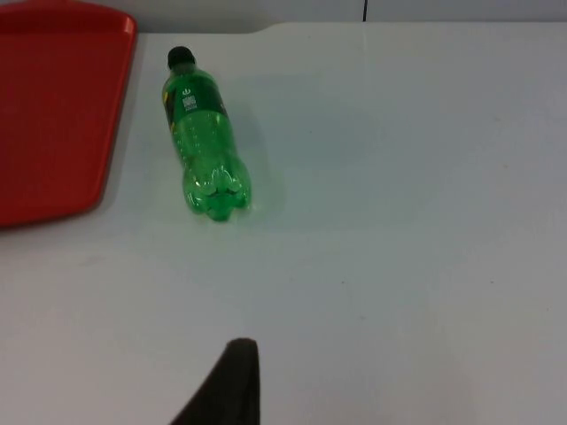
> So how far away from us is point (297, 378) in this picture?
approx. 16.0 inches
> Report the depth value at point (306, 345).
approx. 16.6 inches
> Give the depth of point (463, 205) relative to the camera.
approx. 20.2 inches
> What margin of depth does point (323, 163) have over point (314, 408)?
approx. 6.4 inches
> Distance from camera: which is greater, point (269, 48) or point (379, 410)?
point (269, 48)
